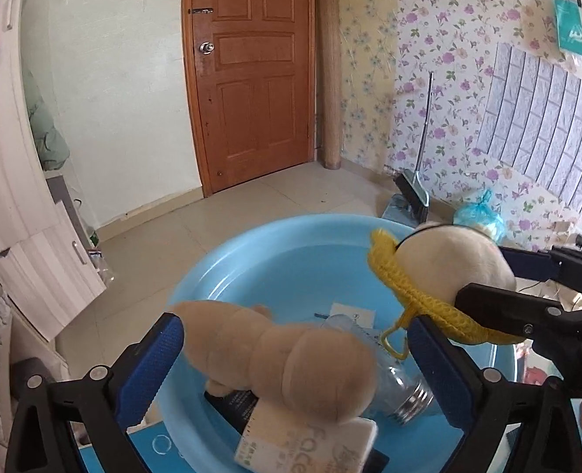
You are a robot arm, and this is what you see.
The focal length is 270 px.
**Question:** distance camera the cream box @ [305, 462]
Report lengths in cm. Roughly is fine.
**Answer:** 9 cm

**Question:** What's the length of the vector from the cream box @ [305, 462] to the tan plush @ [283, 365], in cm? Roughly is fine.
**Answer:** 5 cm

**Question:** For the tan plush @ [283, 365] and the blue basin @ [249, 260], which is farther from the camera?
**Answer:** the blue basin

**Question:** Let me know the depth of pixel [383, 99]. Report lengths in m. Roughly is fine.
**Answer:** 1.39 m

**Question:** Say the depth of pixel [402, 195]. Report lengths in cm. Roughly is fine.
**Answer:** 140 cm

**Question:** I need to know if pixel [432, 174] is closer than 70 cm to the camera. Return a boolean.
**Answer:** false

